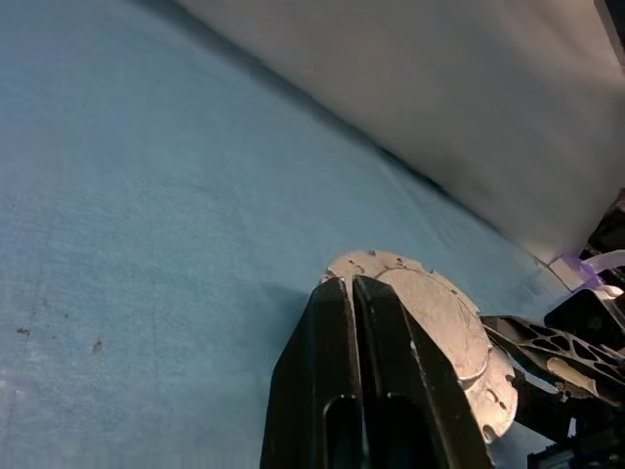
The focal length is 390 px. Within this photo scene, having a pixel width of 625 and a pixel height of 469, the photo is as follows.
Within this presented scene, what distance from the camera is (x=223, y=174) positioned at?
0.748 ft

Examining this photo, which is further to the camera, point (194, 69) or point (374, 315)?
point (194, 69)

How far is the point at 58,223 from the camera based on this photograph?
0.437 feet

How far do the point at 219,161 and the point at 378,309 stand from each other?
18.2cm

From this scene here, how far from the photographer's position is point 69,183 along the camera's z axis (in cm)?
14.9

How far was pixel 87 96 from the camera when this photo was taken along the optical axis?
19.4 centimetres

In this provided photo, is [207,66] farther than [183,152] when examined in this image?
Yes

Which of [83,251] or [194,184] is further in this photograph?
[194,184]

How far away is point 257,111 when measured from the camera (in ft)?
1.094

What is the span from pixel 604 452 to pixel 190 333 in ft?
0.508

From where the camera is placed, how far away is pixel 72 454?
91mm

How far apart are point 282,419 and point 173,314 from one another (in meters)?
0.088

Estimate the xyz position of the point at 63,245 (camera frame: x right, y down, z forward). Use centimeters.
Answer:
(-8.4, 0.3, 12.9)

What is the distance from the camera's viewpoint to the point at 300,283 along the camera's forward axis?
0.203 metres

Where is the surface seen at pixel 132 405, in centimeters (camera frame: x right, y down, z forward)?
(-5.0, 4.7, 10.7)

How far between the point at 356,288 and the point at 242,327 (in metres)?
0.078

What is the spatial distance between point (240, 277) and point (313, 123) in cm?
26.0

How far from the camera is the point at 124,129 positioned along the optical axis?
19.6cm

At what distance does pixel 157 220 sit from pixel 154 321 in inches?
2.06

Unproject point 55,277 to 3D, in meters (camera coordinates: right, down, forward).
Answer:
(-0.080, 0.013, 0.120)

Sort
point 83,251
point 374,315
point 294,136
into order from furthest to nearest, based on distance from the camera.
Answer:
point 294,136
point 83,251
point 374,315

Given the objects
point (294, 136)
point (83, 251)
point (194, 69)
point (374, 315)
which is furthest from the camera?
point (294, 136)

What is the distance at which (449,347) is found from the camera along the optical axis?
120mm
